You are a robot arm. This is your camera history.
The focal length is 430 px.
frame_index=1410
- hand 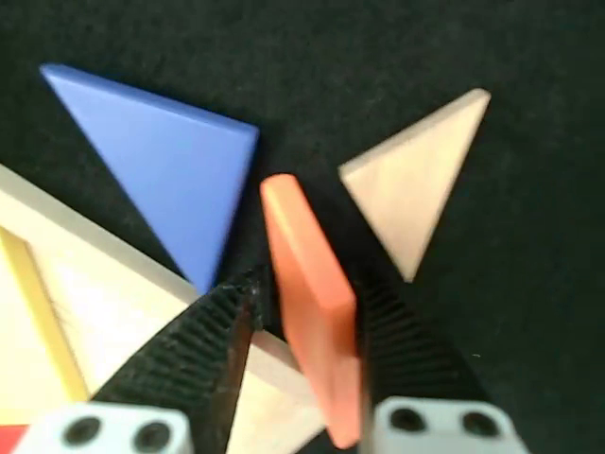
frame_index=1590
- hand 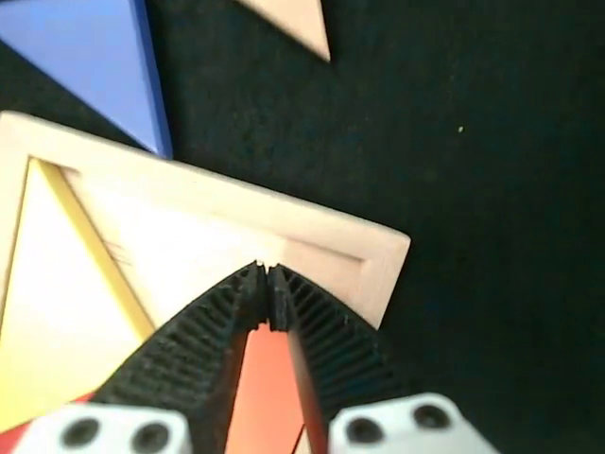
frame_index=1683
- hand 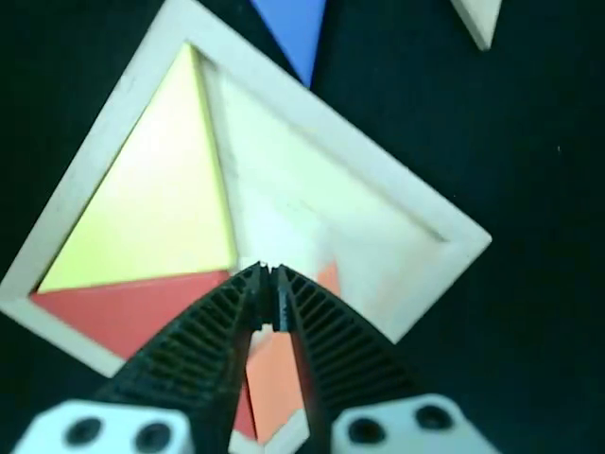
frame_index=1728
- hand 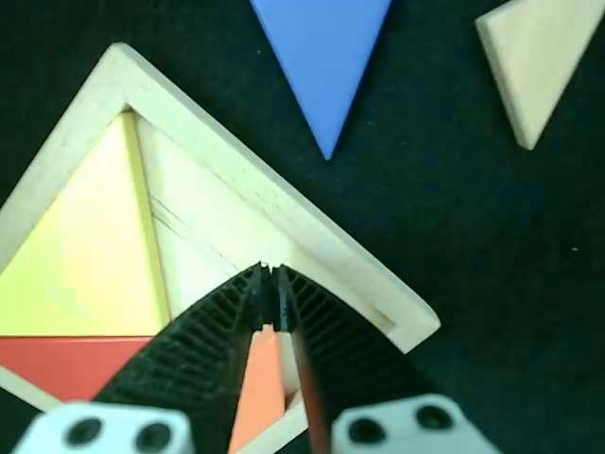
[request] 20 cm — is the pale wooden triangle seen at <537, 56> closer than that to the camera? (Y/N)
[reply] Y
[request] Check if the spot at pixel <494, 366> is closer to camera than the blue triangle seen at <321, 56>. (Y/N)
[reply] N
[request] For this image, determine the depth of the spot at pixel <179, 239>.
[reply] 13.1 cm
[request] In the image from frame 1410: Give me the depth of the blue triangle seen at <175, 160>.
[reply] 10.1 cm
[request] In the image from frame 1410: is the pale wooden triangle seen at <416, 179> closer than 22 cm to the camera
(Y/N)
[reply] Y
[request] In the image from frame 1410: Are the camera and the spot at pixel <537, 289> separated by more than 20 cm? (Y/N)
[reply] N
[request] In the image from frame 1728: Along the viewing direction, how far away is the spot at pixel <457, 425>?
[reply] 7.4 cm
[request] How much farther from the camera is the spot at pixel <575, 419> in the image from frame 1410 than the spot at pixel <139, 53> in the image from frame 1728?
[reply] 2.8 cm
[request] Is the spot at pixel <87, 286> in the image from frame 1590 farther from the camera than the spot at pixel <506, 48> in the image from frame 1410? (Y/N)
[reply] Y
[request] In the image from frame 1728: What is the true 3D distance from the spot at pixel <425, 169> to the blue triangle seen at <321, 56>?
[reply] 4.4 cm
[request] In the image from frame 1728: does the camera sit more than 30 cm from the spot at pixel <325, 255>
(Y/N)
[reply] N
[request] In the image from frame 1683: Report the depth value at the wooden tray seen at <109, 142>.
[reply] 13.3 cm
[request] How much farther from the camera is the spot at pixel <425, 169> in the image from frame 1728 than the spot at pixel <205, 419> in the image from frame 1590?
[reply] 4.3 cm
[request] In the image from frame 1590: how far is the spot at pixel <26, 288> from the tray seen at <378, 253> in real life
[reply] 10.7 cm
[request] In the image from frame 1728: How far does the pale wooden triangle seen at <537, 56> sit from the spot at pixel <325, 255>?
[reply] 7.3 cm
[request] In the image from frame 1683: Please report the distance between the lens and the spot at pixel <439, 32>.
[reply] 12.8 cm
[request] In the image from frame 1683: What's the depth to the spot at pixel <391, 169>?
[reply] 13.4 cm
